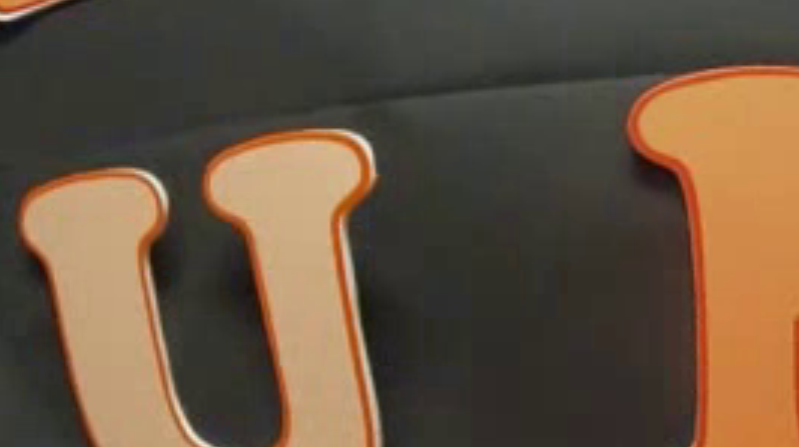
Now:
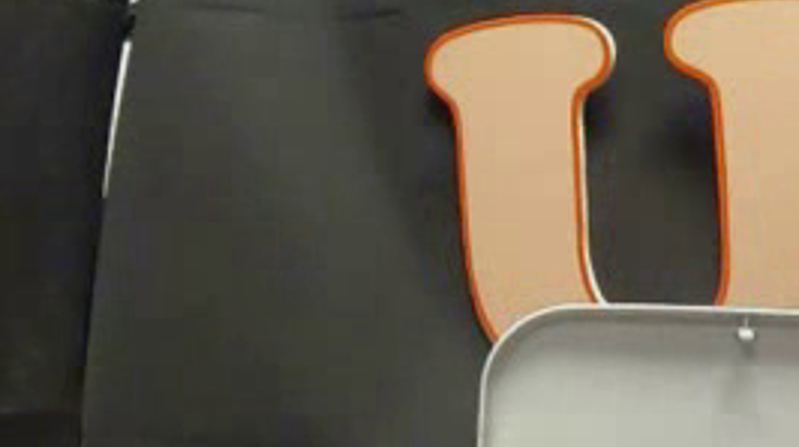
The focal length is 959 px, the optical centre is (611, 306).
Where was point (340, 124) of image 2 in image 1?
out of view
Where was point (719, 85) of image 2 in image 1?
[252, 230]
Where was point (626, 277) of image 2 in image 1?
[208, 414]
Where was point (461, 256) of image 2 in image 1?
[73, 403]
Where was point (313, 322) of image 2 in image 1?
out of view
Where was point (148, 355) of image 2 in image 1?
out of view
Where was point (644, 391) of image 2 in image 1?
out of view
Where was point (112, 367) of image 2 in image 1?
out of view
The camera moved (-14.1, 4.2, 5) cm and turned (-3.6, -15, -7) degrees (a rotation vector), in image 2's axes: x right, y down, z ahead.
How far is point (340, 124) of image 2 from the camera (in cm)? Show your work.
Same point in image 1: out of view, so can't triangulate
Depth by eye: about 79.4 cm
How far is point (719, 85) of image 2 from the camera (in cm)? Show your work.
Same point in image 1: (252, 230)
Lens distortion: too large to triangulate
Depth by eye: about 63.9 cm
